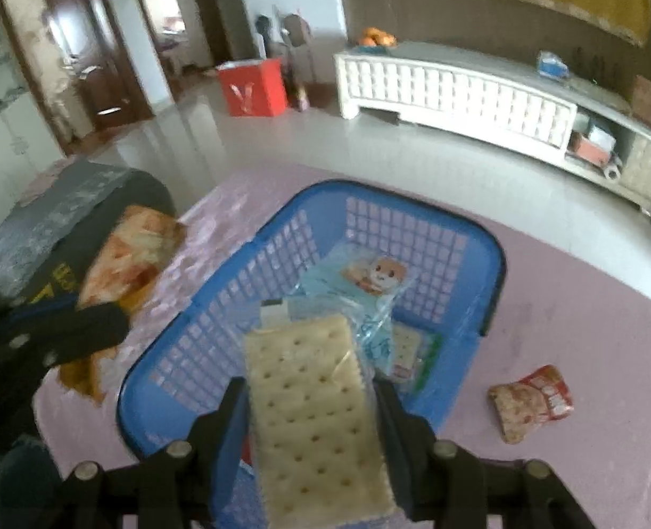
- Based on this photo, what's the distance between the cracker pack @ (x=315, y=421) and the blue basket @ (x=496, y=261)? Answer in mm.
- ~162 mm
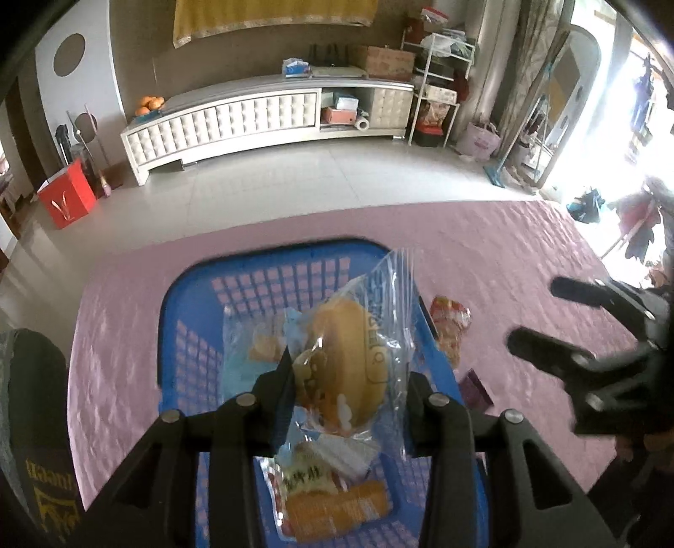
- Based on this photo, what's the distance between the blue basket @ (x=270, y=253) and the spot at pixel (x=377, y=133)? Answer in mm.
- ~1515 mm
